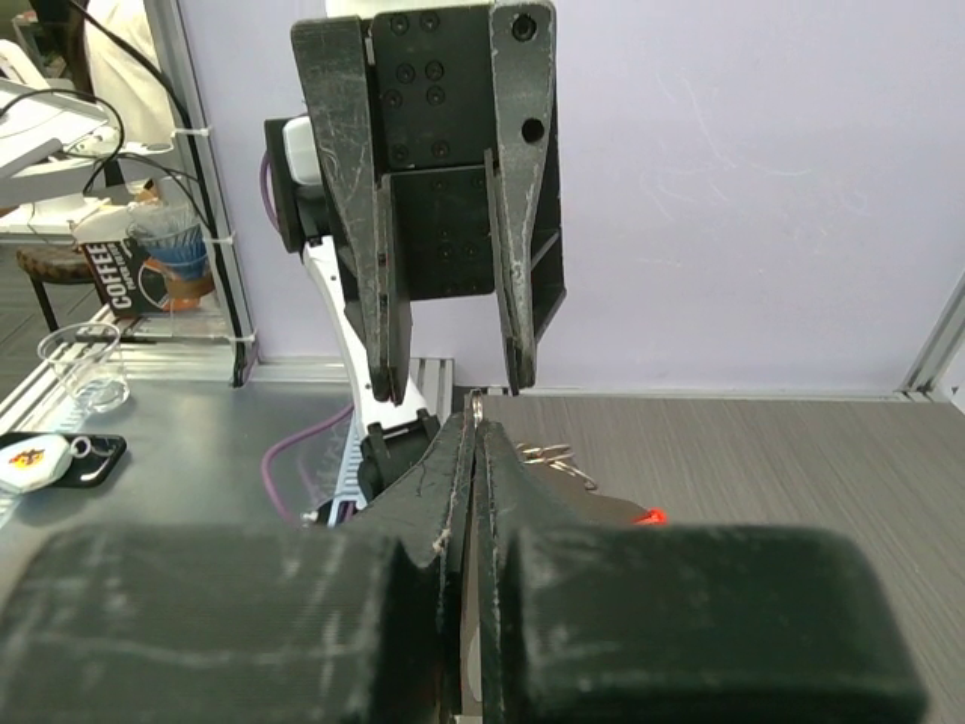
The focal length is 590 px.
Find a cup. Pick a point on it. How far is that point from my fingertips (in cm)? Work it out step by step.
Where the fingertips would meet: at (473, 432), depth ~ 14.9 cm
Cup: at (82, 353), depth ~ 83.9 cm
Ahead = object depth - fingertip depth = 83.9 - 14.9 = 69.0 cm
Right of the fingertips ~ -57.5 cm
Down from the fingertips ~ -2.9 cm
Distance = sqrt(ahead**2 + right**2 + down**2) = sqrt(69.0**2 + (-57.5)**2 + (-2.9)**2) = 89.9 cm
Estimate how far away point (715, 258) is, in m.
0.781
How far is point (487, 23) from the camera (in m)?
0.189
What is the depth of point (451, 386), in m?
0.837
